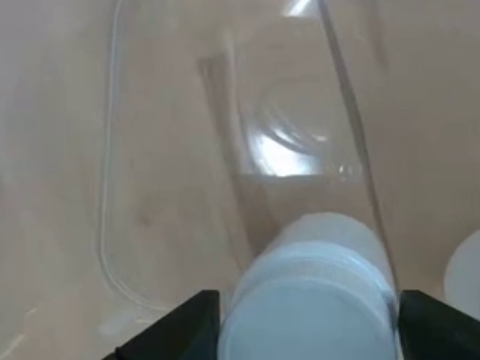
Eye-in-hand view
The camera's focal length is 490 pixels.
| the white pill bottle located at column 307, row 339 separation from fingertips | 0.6 in |
